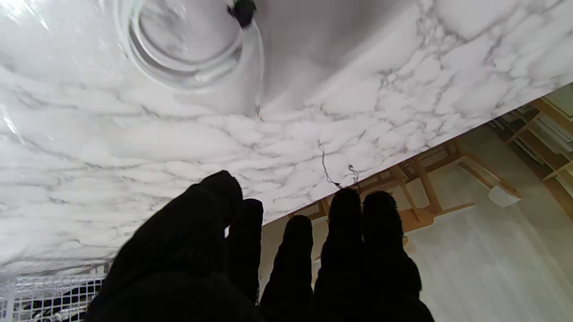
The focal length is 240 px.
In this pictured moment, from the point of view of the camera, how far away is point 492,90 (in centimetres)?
28.1

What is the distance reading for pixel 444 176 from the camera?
0.626 m

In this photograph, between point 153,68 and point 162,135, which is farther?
point 162,135

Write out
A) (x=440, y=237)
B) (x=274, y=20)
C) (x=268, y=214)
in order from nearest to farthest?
(x=274, y=20), (x=268, y=214), (x=440, y=237)

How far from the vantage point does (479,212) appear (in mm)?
550

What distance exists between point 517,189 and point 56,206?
2.604 ft

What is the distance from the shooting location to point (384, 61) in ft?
0.603

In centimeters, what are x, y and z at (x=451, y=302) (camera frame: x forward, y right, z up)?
(51.5, 36.4, -27.9)

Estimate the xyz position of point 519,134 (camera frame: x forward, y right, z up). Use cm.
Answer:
(57.9, 57.2, 8.7)

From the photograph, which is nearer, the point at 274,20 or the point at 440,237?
the point at 274,20

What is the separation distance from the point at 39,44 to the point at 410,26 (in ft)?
0.669

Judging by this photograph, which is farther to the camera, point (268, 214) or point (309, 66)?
point (268, 214)

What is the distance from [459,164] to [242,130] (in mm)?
638

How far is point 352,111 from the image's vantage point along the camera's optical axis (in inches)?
9.22

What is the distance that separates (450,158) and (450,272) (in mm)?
287

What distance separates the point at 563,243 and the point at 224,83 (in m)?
0.687

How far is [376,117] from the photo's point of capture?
0.851 feet

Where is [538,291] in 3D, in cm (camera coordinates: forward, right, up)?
(45.5, 49.1, -22.9)

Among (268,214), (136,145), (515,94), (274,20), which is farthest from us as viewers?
(268,214)

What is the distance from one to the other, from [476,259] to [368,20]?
0.595 metres

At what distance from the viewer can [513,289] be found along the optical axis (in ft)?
1.554

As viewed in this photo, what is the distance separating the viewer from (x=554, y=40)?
223 millimetres

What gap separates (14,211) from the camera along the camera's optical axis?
0.709 feet
